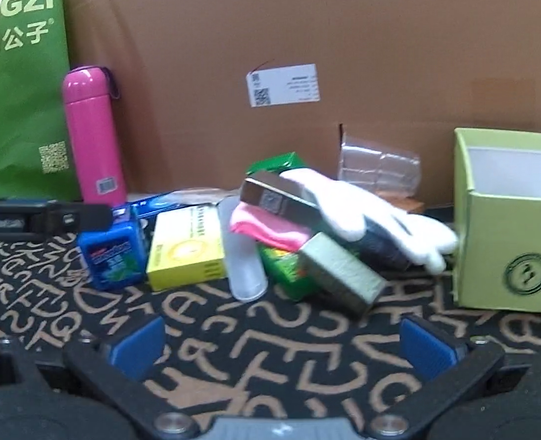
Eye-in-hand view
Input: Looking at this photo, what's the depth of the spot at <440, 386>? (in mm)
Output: That's 64 mm.
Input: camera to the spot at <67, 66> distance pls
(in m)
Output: Looks like 0.446 m.
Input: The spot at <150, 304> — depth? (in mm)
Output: 281 mm or so.
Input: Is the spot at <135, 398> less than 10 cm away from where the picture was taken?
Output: Yes
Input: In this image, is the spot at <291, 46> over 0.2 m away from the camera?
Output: Yes
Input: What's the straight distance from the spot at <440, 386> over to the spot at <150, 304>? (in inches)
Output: My estimate is 10.1 in.
